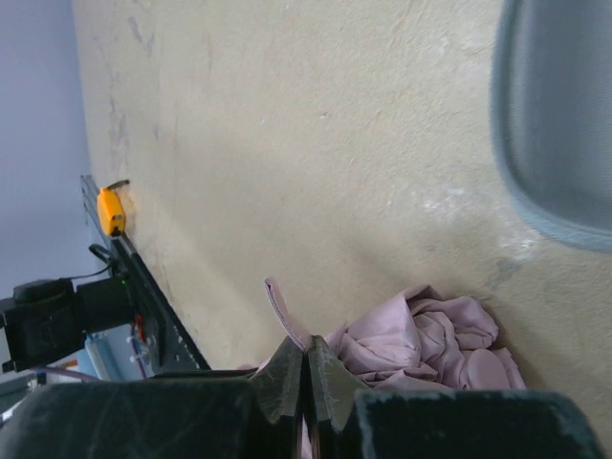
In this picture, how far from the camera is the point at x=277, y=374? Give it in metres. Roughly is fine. I'd estimate 0.10 metres.
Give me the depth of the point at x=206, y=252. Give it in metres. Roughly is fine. Close to 0.33 metres.
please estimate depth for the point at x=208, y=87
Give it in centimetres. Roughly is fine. Maybe 28 centimetres.
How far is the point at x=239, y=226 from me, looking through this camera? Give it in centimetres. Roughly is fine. Roughly 28 centimetres.
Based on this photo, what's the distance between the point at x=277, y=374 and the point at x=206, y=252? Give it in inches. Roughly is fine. Estimated: 10 inches.
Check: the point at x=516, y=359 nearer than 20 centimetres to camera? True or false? True
